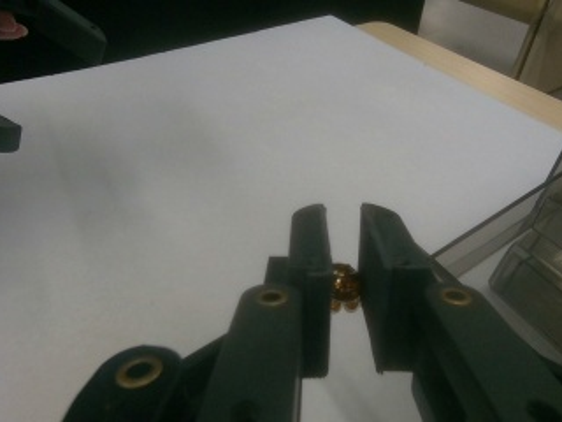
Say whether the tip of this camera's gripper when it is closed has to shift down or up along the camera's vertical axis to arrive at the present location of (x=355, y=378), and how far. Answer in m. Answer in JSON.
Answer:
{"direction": "down", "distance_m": 0.074}

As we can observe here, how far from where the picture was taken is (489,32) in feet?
6.448

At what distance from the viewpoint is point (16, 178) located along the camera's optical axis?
0.311 meters

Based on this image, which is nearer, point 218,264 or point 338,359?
point 338,359

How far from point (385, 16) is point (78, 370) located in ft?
3.978

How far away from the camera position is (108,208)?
0.924 feet

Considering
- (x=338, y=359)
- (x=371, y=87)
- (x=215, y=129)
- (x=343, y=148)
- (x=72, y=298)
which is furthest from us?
(x=371, y=87)

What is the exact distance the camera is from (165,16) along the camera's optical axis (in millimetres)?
794

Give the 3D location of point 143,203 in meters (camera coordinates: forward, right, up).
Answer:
(0.284, -0.099, 0.006)

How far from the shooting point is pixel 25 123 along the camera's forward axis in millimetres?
367

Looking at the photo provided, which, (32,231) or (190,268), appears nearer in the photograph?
(190,268)

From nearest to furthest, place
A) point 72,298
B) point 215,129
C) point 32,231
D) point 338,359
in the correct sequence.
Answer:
point 338,359
point 72,298
point 32,231
point 215,129

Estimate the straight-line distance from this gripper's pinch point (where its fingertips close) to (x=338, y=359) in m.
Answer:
0.105

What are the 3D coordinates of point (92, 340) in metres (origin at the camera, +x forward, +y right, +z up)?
(0.209, -0.100, -0.069)

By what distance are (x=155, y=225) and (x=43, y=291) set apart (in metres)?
0.074

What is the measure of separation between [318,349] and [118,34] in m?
0.857

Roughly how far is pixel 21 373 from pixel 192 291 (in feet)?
0.294

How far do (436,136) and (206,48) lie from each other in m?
0.304

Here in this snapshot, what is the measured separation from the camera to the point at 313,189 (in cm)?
28.4

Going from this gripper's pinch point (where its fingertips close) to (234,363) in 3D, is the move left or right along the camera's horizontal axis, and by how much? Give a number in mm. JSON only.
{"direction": "left", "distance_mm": 24}

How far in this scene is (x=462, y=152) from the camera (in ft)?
1.002

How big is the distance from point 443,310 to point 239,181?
0.240 meters

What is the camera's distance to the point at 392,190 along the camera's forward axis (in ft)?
0.911

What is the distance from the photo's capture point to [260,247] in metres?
0.247

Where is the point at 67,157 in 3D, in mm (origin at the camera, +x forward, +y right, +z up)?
(328, -176, 44)

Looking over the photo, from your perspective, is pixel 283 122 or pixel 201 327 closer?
pixel 201 327

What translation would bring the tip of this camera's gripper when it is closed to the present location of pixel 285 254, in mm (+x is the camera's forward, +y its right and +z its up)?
(130, -14, -18)
